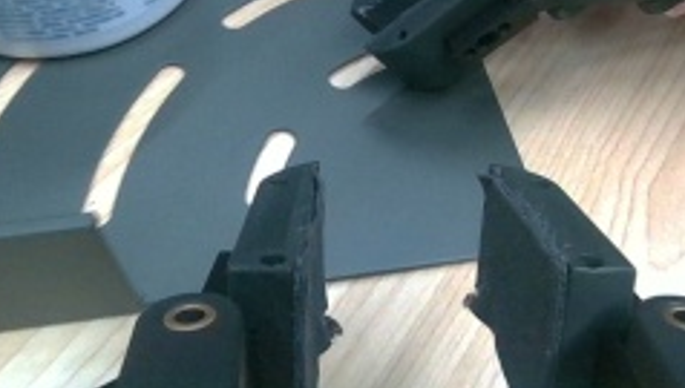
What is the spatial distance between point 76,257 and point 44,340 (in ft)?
0.11

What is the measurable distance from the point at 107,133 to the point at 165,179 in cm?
2.3

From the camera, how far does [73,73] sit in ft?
0.59

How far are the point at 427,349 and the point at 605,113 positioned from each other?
0.09 meters

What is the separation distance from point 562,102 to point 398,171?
0.06 m

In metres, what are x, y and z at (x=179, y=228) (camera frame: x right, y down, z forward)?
(-0.040, 0.009, 0.155)

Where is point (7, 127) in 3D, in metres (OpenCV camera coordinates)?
(-0.091, -0.018, 0.170)

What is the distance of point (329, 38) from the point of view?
0.19 m

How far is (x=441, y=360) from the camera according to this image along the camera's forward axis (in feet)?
0.46

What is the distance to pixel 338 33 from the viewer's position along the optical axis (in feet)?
0.63

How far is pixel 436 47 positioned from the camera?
16.2 centimetres

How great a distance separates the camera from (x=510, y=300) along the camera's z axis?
0.303ft

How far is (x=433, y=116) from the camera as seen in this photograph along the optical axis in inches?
6.94

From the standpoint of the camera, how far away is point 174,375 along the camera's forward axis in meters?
0.06

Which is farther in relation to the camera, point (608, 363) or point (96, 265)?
point (96, 265)

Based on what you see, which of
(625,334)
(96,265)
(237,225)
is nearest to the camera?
(625,334)

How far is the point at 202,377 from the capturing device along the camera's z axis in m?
0.06

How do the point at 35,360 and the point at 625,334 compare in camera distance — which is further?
the point at 35,360

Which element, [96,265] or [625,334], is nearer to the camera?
[625,334]

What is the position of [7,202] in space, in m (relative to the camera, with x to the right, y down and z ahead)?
(-0.085, 0.002, 0.157)

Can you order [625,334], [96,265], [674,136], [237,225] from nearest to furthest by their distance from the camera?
[625,334] < [96,265] < [237,225] < [674,136]

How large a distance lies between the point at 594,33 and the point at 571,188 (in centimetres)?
6.3

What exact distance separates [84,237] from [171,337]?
54 millimetres
